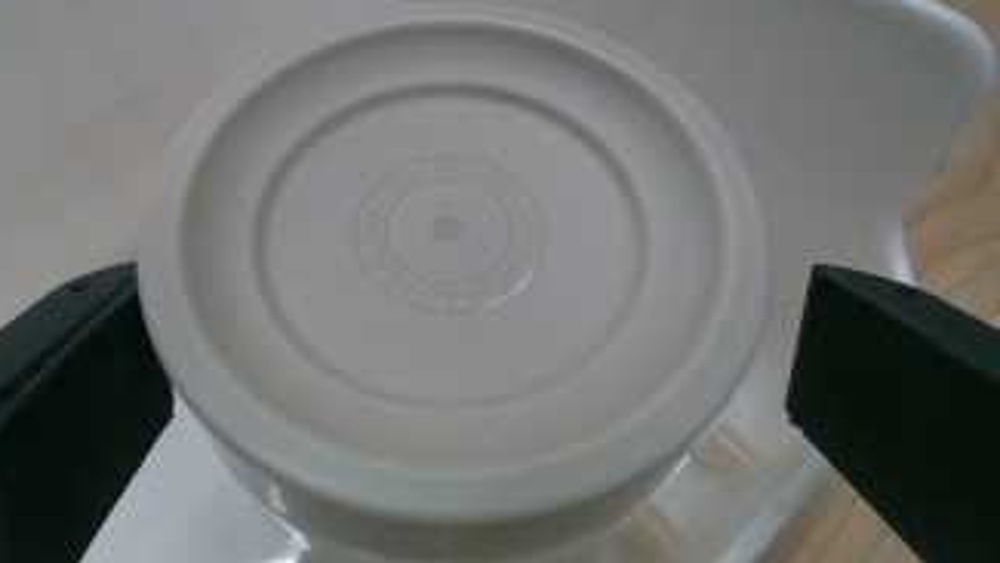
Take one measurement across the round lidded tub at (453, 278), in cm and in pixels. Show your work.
True span ≈ 7.4 cm
Edge pixels: (219, 438), (700, 110)
Apparent span = sqrt((700 - 219)^2 + (438 - 110)^2) = 582 px
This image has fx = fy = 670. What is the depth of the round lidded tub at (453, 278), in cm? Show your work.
Depth = focal length * true span / apparent span = 670 * 7.4 / 582 = 8.5 cm
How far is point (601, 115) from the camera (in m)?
0.10
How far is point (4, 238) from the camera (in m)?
0.14
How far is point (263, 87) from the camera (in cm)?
9.8
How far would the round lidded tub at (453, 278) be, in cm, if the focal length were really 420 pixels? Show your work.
Depth = focal length * true span / apparent span = 420 * 7.4 / 582 = 5.3 cm
